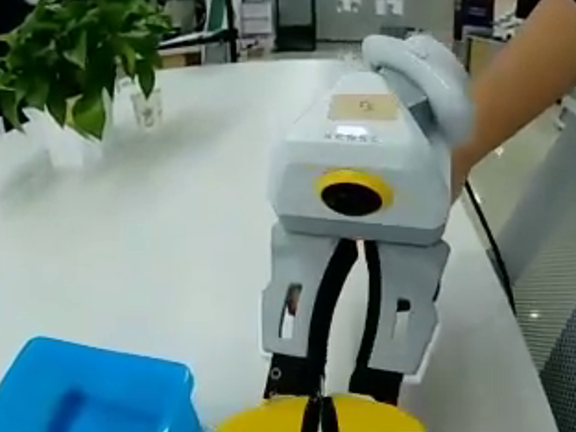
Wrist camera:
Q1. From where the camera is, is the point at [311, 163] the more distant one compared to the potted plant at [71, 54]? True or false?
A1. false

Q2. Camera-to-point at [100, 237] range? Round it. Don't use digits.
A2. sixteen inches

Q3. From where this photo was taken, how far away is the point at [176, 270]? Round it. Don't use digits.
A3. fourteen inches

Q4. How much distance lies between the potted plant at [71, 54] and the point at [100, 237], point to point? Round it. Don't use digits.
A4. eleven inches

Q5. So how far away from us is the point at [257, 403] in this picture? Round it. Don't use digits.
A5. nine inches

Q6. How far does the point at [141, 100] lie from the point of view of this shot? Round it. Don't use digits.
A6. twenty-eight inches

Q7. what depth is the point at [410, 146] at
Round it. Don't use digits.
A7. five inches

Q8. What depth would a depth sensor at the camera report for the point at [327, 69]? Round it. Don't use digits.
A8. fifty-two inches

